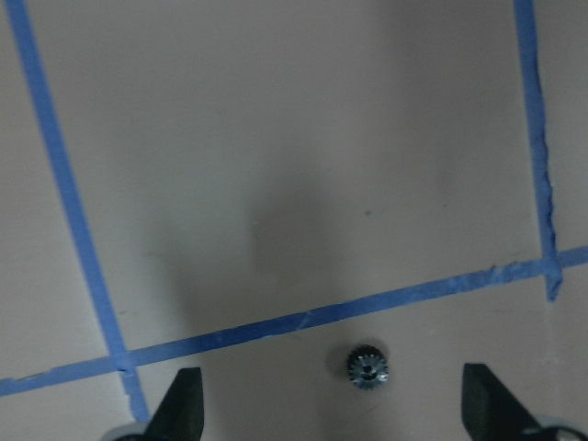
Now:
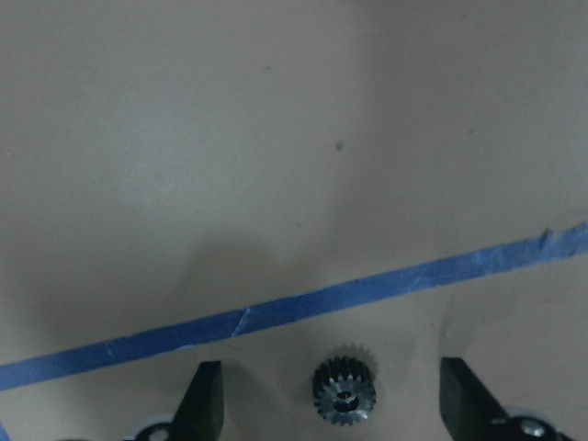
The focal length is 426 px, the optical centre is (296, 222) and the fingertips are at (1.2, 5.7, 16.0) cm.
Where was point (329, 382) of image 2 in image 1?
[359, 359]
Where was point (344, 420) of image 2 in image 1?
[368, 386]
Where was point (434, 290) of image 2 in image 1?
[424, 302]
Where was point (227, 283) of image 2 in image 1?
[296, 295]
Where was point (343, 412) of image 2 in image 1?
[367, 380]
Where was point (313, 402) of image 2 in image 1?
[348, 373]
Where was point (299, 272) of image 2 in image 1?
[341, 289]
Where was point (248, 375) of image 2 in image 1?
[306, 355]
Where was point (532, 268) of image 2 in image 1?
[485, 289]
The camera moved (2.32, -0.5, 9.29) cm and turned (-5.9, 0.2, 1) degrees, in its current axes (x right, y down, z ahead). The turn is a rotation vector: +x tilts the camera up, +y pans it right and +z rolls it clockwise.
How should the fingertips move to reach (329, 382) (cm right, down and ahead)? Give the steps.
Same point in image 1: (359, 359)
Lens distortion: small
Without the rotation = (359, 359) rotated by (5.9, -0.2, -1) degrees = (358, 311)
Shift in y = 311 − 382 = -71 px
Pixels from centre = 311 − 222 = 89 px
Depth = (focal length × move down − pixels from centre × move ahead) / shift = (426 × (-0.5) − 89 × 9.29) / (-71) = (-213 − 826.81) / (-71) = -1039.81 / (-71) = 14.6 cm
Right of the camera = (x − centre x) × depth / focal length = (329 − 296) × 14.6 / 426 = 1.1 cm
Down from the camera = (y − centre y) × depth / focal length = (382 − 222) × 14.6 / 426 = 5.5 cm
From the fingertips = (right, down, depth) − fingertips = (1.1, 5.5, 14.6) − (1.2, 5.7, 16.0) = (-0.1, -0.2, -1.4) cm
Would the fingertips close on that exact spot? yes
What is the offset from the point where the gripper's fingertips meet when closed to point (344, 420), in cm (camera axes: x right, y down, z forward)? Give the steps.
Same point in image 1: (368, 386)
Lens distortion: small
Without the rotation = (368, 386) rotated by (5.9, -0.2, -1) degrees = (367, 336)
Shift in y = 336 − 420 = -84 px
Pixels from centre = 336 − 222 = 114 px
Depth = (focal length × move down − pixels from centre × move ahead) / shift = (426 × (-0.5) − 114 × 9.29) / (-84) = (-213 − 1059.06) / (-84) = -1272.06 / (-84) = 15.1 cm
Right of the camera = (x − centre x) × depth / focal length = (344 − 296) × 15.1 / 426 = 1.7 cm
Down from the camera = (y − centre y) × depth / focal length = (420 − 222) × 15.1 / 426 = 7.0 cm
From the fingertips = (right, down, depth) − fingertips = (1.7, 7.0, 15.1) − (1.2, 5.7, 16.0) = (0.5, 1.3, -0.9) cm
Would the fingertips close on that exact spot? maybe
